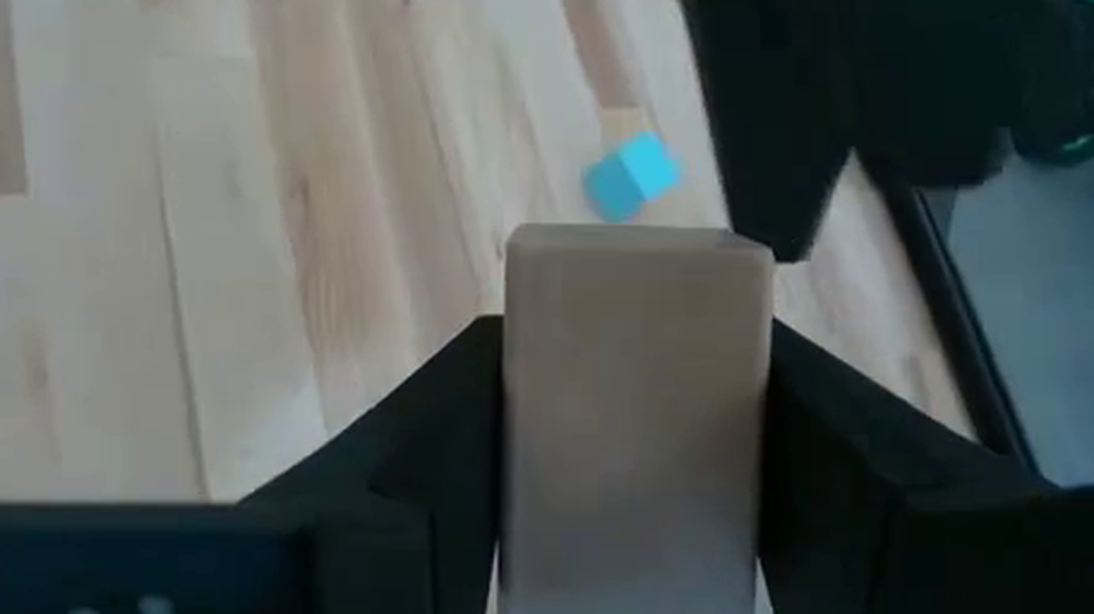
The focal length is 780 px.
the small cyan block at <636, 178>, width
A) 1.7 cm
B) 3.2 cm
B
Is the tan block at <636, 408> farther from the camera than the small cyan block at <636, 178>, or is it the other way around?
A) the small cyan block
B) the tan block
A
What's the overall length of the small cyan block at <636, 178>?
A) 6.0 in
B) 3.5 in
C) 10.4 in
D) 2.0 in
D
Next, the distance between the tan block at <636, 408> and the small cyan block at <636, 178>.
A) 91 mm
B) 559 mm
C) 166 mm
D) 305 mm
D
